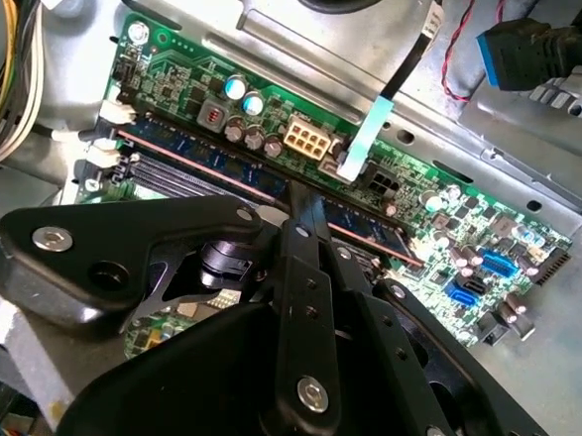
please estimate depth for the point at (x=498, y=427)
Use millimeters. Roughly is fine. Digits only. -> 80
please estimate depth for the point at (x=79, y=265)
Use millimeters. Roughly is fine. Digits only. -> 66
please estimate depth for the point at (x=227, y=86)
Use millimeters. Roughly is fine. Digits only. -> 158
